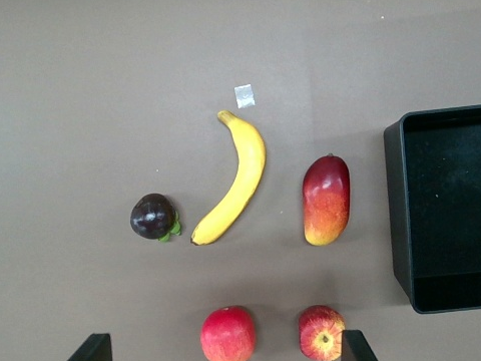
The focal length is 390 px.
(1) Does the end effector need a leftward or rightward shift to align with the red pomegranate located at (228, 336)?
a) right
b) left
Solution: b) left
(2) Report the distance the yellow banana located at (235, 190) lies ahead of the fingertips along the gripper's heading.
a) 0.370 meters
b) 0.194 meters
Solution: a) 0.370 meters
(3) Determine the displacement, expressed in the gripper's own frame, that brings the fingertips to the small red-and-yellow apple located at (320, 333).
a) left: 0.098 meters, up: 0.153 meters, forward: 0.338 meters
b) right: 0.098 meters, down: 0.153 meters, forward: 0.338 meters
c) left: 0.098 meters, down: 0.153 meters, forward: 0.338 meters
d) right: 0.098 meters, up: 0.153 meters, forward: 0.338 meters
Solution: b) right: 0.098 meters, down: 0.153 meters, forward: 0.338 meters
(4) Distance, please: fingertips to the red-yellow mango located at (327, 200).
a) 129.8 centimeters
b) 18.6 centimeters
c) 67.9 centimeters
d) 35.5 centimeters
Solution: d) 35.5 centimeters
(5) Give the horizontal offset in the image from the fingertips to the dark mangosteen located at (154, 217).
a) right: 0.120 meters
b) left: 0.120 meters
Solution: b) left: 0.120 meters
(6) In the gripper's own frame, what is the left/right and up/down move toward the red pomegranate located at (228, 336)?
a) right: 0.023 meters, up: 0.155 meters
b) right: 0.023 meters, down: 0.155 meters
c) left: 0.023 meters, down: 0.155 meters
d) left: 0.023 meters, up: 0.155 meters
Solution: c) left: 0.023 meters, down: 0.155 meters
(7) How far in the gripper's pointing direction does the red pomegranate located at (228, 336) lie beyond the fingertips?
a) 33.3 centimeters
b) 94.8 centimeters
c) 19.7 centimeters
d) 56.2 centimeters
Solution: a) 33.3 centimeters
